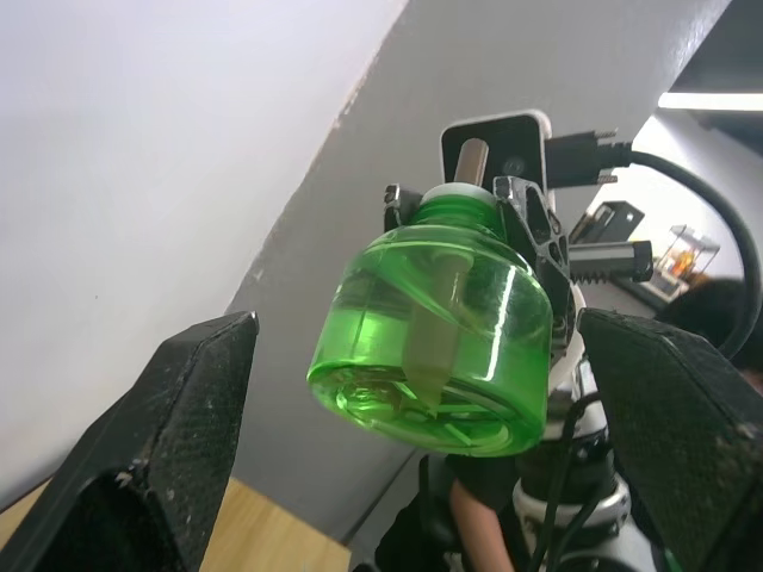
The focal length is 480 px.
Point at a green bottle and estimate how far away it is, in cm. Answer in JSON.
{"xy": [433, 352], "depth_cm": 9.1}
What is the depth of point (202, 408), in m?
0.072
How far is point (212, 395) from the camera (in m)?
0.077
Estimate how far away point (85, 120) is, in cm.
28.4
